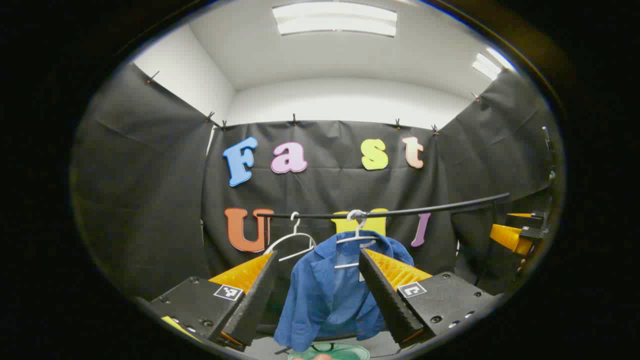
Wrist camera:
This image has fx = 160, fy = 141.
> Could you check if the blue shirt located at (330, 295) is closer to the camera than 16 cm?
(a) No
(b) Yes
a
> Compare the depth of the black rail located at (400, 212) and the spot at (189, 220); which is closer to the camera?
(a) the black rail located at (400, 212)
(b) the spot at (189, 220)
a
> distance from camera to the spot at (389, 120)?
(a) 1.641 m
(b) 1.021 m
b
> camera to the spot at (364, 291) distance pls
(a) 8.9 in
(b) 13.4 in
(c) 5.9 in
b
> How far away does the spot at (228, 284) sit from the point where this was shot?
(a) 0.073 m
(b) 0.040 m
a
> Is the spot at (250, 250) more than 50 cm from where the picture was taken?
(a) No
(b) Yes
b
